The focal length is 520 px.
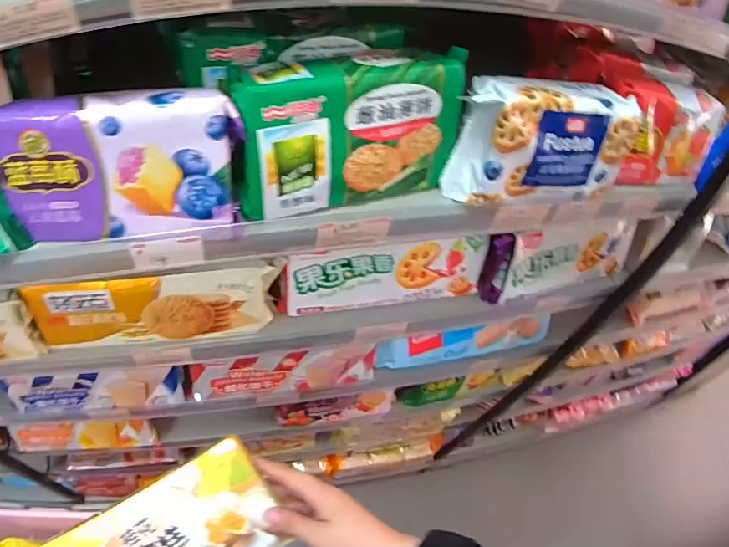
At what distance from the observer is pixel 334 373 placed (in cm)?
64.9

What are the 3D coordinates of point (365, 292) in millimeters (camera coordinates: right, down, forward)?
(1, 19, 525)

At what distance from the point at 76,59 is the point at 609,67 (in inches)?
19.82

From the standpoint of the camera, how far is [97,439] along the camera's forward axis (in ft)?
2.273

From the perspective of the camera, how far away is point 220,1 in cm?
25.2

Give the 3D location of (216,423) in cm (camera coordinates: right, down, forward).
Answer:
(-23.5, 24.7, 79.0)

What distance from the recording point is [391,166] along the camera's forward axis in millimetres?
373

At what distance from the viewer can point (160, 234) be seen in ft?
1.084

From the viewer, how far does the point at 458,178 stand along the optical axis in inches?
15.84

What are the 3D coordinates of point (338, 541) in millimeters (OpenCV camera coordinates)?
(-9, 209, 367)

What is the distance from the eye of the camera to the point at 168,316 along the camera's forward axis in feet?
1.475

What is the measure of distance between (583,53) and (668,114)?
0.342 feet

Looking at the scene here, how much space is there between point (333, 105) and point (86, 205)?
0.586 ft

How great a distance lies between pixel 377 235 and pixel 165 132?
0.572 ft

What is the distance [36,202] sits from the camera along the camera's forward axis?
0.299 metres

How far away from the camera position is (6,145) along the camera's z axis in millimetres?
266
